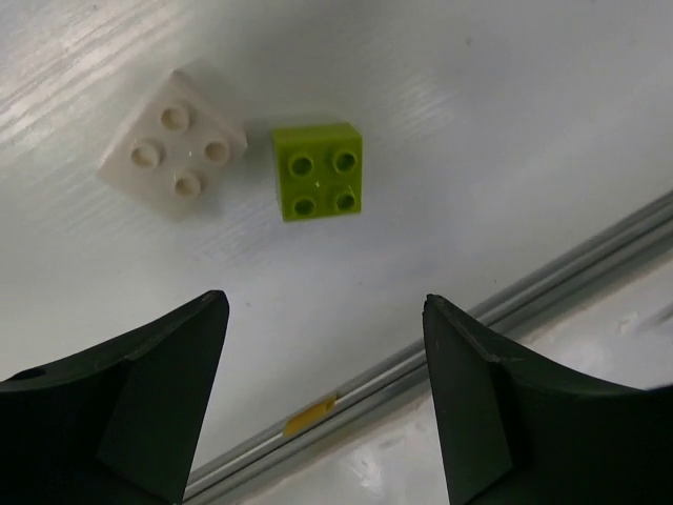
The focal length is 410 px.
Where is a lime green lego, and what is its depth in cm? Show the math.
Position in the image: (319, 158)
Edge pixels: (316, 125), (325, 215)
Span in pixels = √((325 - 316)² + (215 - 125)²) = 90 px
Real span ≈ 3.4 cm
Distance from the camera = focal length · real span / span in pixels = 410 · 3.4 / 90 = 15.5 cm
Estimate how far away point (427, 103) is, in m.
0.168
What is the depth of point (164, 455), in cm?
10.1
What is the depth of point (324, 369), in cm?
23.6
